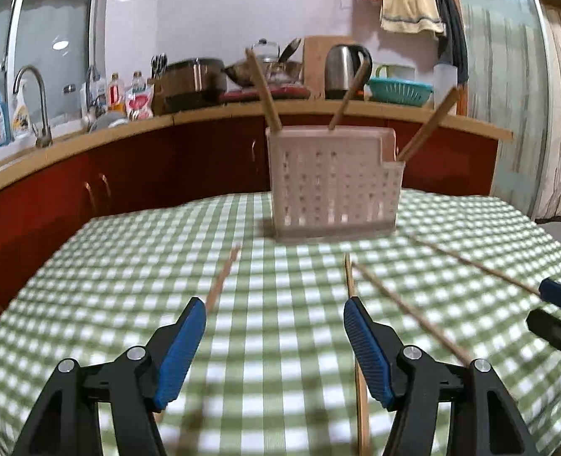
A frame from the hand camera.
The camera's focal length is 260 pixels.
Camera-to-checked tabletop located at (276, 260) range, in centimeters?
Depth: 31.2 cm.
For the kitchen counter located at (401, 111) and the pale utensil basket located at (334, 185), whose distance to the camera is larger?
Farther: the kitchen counter
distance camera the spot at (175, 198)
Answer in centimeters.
It's roughly 91.8 cm from the lens.
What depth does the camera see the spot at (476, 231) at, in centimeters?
Looks like 35.2 cm.
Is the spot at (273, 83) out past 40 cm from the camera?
Yes
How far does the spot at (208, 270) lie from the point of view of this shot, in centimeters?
Around 29.6 cm.
